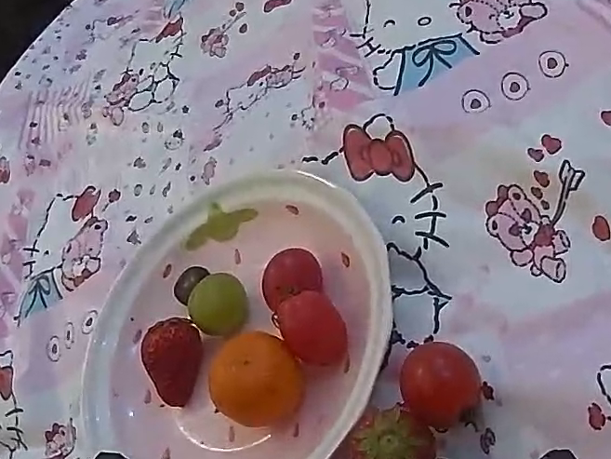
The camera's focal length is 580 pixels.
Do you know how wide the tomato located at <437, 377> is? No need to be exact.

Close to 3cm.

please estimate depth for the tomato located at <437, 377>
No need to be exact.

Close to 21cm.

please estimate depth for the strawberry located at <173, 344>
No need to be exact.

About 30cm from the camera.

